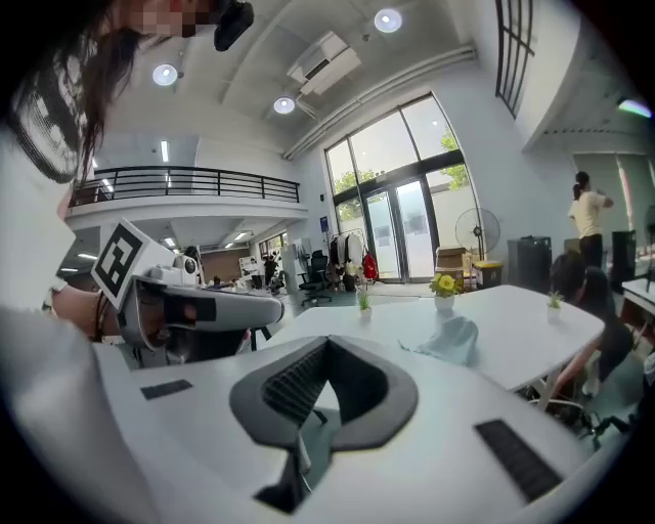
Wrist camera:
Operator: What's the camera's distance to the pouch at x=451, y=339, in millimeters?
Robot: roughly 332 mm
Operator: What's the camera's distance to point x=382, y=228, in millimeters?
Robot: roughly 3741 mm
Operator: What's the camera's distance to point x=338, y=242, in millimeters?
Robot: roughly 4009 mm
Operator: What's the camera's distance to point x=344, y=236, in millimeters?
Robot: roughly 3988 mm
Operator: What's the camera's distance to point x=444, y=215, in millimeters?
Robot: roughly 2720 mm
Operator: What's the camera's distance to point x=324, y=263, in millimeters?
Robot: roughly 3344 mm
